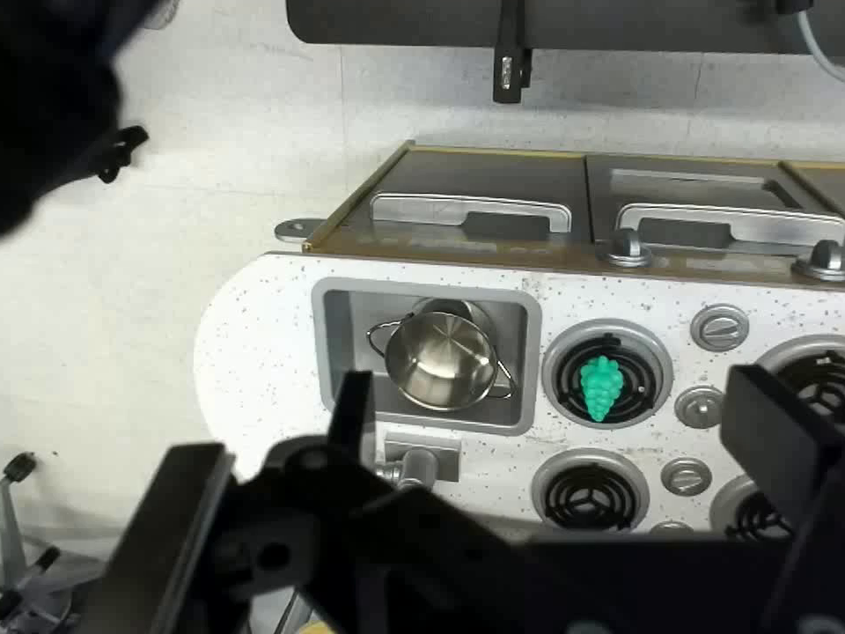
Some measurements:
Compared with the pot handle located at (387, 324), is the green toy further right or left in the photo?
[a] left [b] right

[b]

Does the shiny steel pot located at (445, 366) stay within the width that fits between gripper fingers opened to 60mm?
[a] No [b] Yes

[a]

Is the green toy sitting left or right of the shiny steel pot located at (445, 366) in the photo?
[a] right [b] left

[a]

